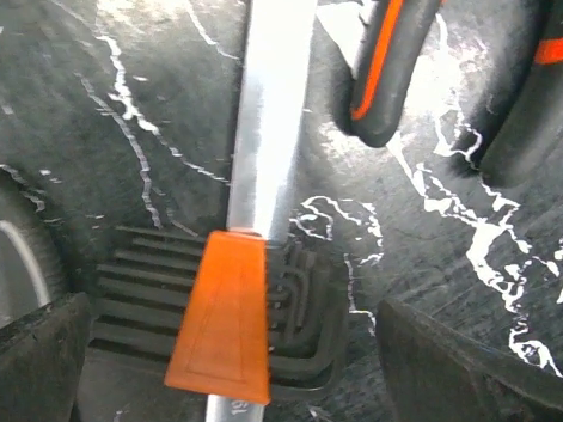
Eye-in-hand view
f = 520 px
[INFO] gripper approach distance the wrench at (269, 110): 3 centimeters
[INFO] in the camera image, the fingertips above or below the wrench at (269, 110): below
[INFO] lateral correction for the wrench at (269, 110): right
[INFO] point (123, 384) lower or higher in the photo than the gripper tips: lower
